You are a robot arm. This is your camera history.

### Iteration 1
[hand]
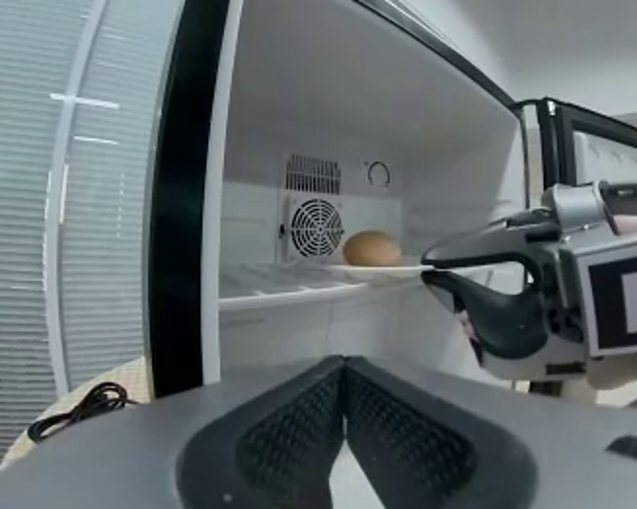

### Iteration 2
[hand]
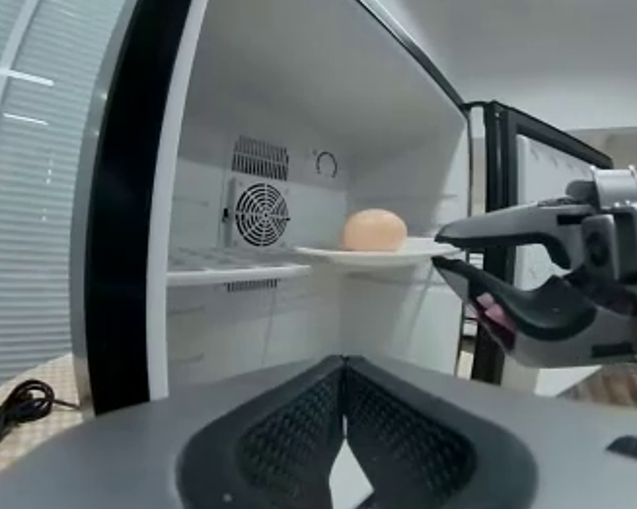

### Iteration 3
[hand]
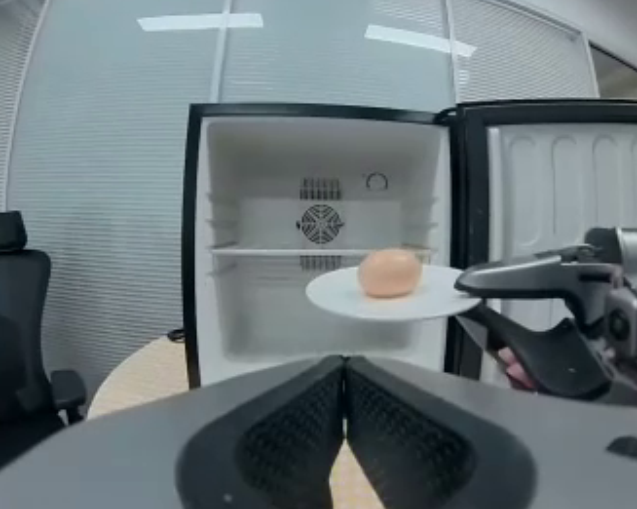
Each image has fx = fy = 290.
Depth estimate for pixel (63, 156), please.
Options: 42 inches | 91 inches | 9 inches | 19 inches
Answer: 42 inches
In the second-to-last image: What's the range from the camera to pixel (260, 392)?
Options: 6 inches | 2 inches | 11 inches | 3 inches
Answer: 3 inches
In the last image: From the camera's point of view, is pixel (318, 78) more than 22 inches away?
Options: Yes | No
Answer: Yes
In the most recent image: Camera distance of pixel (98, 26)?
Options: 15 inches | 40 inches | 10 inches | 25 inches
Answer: 40 inches
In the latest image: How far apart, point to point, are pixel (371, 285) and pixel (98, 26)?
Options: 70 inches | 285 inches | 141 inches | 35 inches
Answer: 70 inches
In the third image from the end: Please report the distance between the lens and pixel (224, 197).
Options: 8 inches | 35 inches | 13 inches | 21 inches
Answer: 13 inches
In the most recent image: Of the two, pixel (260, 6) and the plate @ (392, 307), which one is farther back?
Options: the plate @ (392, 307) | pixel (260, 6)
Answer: pixel (260, 6)
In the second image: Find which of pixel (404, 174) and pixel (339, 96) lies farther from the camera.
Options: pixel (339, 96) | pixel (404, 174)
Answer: pixel (404, 174)
